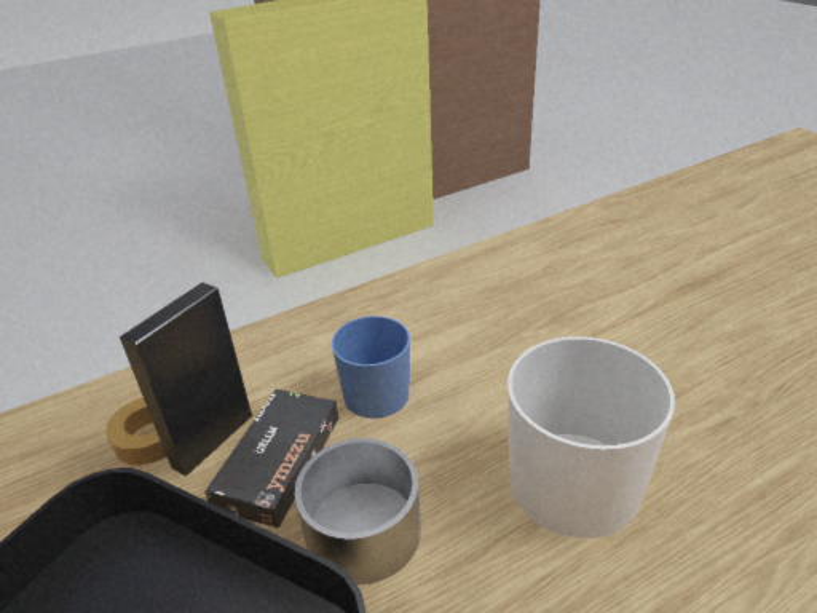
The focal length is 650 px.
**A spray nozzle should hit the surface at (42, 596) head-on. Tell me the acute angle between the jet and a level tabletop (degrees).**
90 deg

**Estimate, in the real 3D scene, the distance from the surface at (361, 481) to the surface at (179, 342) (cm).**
16.4 centimetres

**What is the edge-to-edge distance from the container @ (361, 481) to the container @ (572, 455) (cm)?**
6.7 centimetres

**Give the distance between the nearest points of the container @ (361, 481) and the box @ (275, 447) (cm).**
1.8 centimetres

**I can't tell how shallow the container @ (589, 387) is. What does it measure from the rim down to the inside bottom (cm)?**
9.2 centimetres

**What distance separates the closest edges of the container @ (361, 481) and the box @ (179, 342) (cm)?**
10.5 centimetres

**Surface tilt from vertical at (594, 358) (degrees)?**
2 deg

